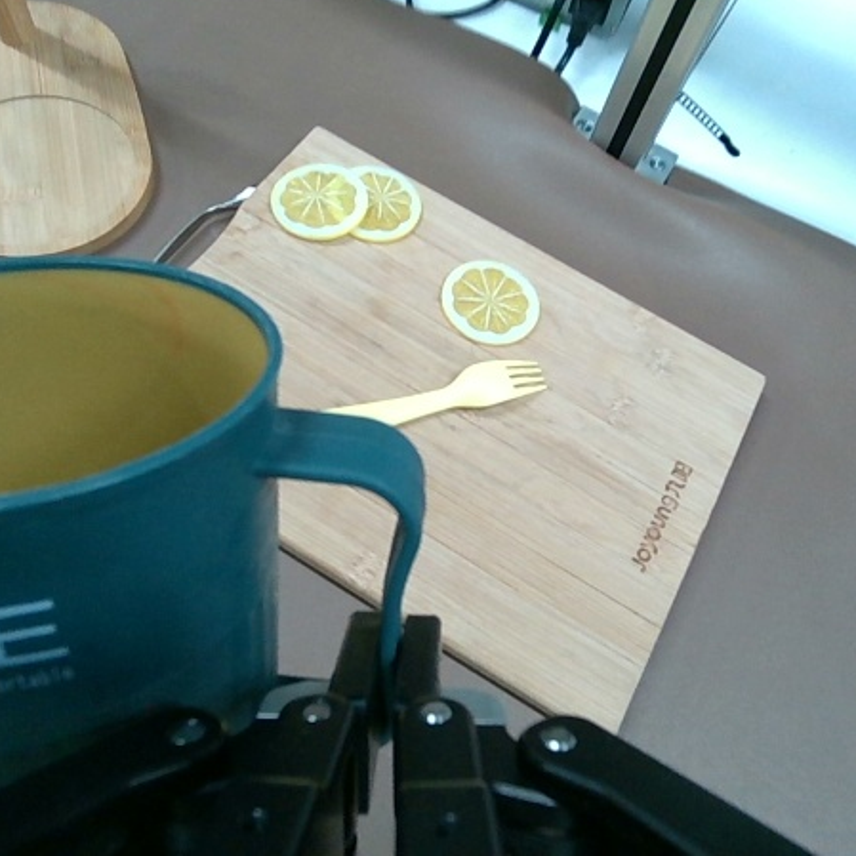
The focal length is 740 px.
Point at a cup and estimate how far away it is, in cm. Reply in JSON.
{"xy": [60, 437], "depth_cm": 13.1}
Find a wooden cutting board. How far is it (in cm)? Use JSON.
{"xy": [572, 494], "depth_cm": 39.7}
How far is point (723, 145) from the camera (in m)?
0.565
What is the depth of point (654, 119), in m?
0.479
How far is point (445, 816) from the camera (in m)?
0.090
